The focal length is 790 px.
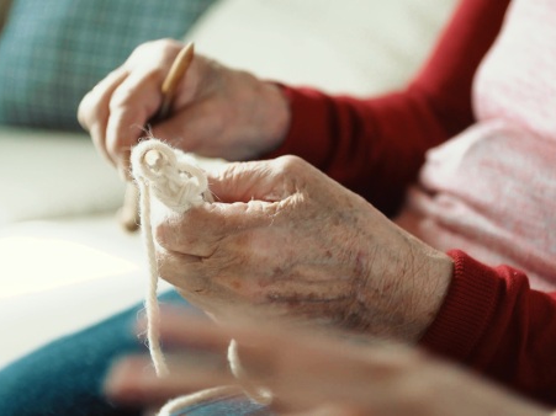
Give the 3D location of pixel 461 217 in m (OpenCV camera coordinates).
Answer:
(0.17, 0.01, 0.75)

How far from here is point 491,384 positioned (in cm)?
53

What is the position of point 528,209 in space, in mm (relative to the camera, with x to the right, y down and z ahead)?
(226, 2, 711)

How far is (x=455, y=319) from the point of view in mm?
531

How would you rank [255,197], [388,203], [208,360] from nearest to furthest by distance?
[255,197]
[208,360]
[388,203]

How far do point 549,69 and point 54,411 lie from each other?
54cm

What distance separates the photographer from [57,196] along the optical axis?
3.77ft

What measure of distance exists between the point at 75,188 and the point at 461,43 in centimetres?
60

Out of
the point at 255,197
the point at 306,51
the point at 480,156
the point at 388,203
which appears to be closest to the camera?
the point at 255,197

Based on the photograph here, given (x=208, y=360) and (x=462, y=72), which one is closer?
(x=208, y=360)

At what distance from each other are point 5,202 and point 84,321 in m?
0.38

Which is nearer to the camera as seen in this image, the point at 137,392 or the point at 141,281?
the point at 137,392

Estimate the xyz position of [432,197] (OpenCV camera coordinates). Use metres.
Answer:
(0.16, -0.01, 0.83)

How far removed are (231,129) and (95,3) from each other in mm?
719

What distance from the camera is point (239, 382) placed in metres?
0.57

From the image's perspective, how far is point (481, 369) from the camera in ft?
1.83

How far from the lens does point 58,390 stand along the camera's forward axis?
0.67 metres

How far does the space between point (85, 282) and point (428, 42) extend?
59cm

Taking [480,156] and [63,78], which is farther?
[63,78]

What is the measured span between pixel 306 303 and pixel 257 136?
12.3 inches

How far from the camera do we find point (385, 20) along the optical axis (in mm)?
1153

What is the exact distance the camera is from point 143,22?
4.45 feet

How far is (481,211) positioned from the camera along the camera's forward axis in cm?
74
